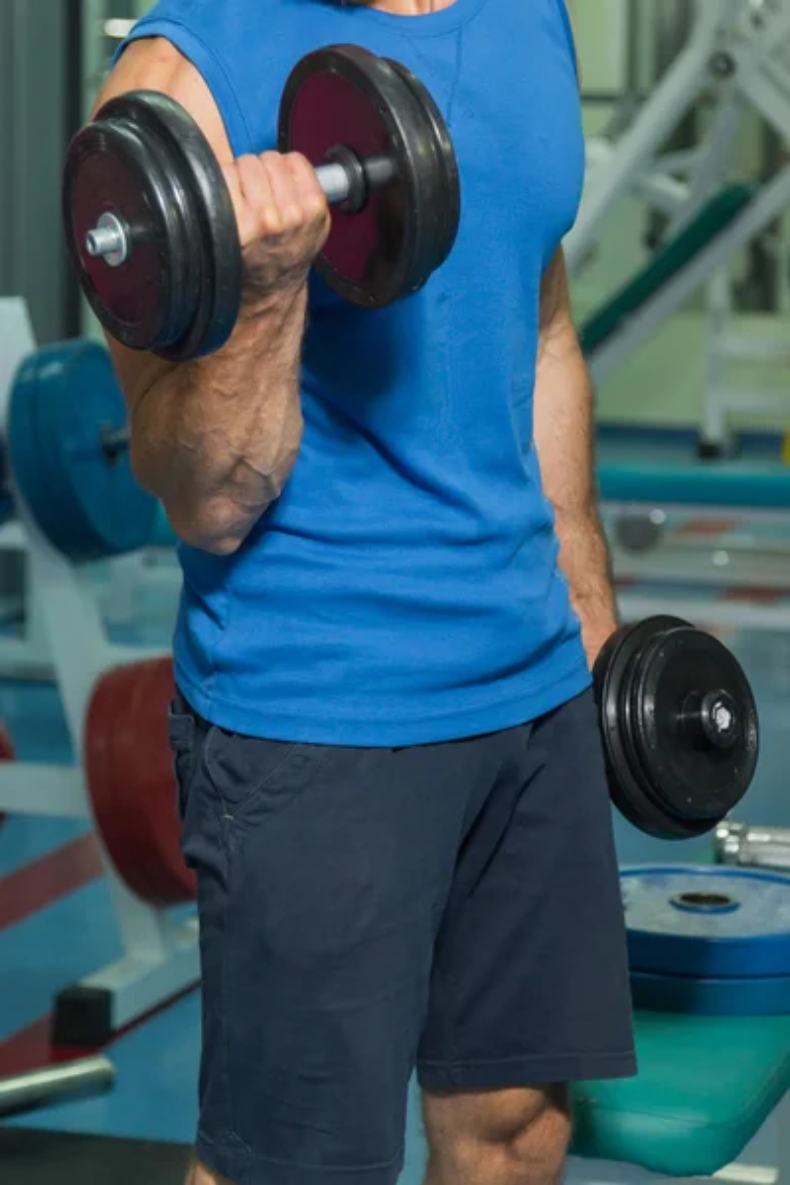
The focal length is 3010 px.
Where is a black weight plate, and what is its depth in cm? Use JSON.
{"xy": [162, 224], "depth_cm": 240.8}
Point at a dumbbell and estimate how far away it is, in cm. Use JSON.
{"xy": [192, 224], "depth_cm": 241.3}
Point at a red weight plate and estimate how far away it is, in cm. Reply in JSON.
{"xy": [380, 137], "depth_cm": 250.7}
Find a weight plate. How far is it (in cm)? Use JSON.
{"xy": [200, 228], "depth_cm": 241.5}
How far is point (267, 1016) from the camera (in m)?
2.604
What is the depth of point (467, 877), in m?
2.757
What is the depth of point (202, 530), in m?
2.590
